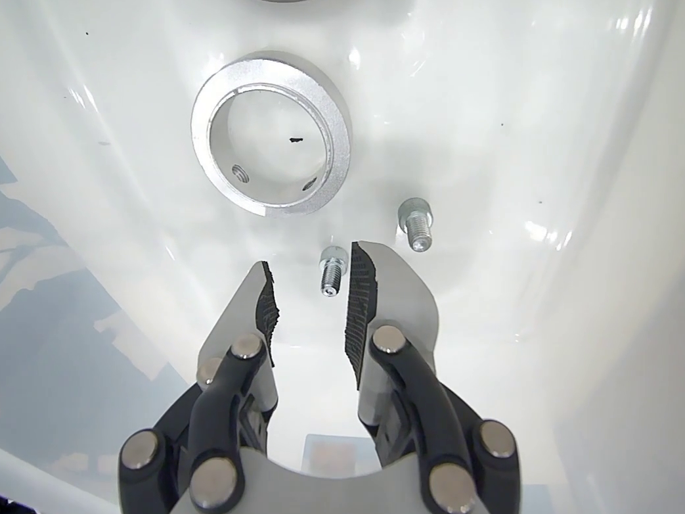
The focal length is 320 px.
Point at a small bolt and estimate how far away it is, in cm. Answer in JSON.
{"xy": [331, 272], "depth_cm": 13.1}
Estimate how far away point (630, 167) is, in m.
0.10
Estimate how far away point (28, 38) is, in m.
0.09
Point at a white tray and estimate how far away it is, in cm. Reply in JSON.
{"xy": [588, 131], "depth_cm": 9.2}
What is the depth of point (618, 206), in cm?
10.8
